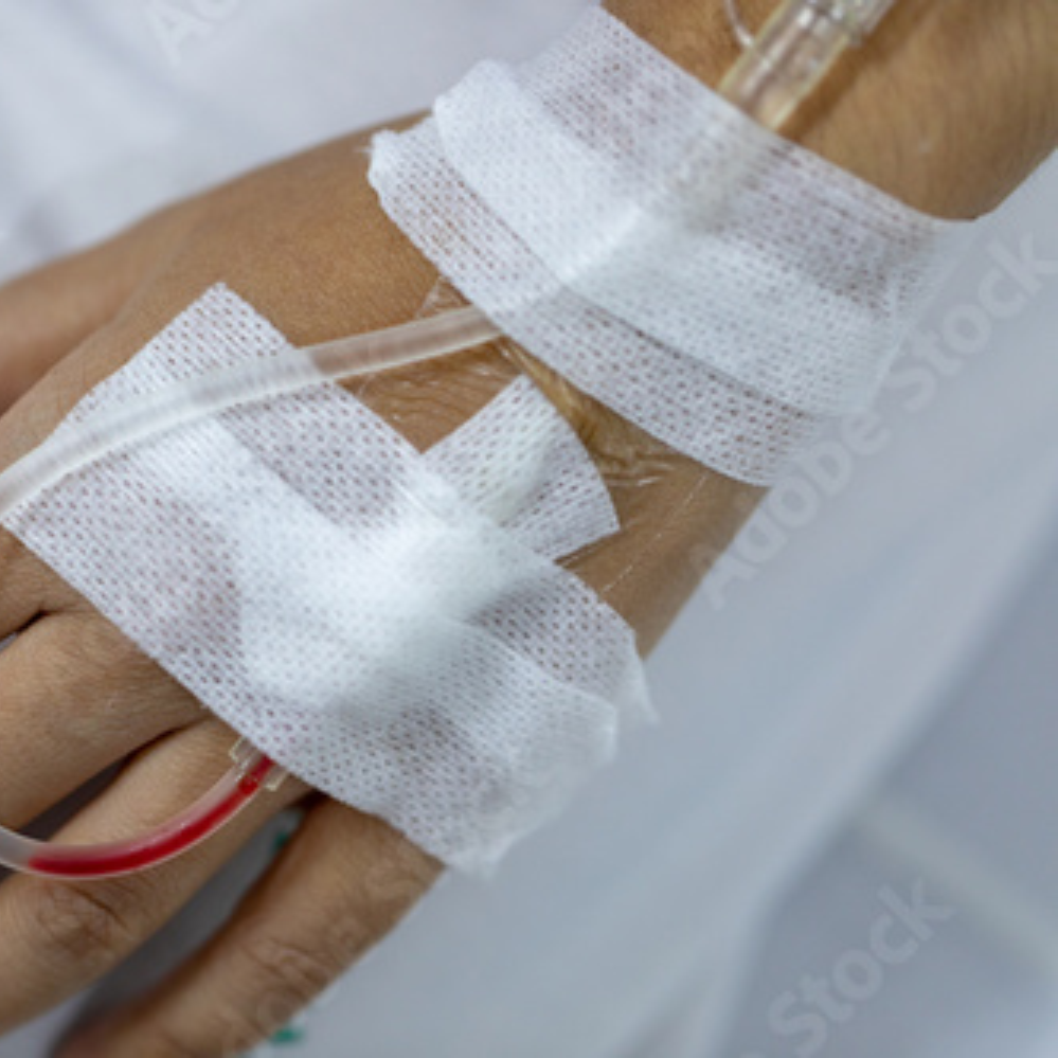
The medical tape at <357, 586> appears at a camera distance of 273 mm.
The estimated length of the medical tape at <357, 586> is 83 mm.
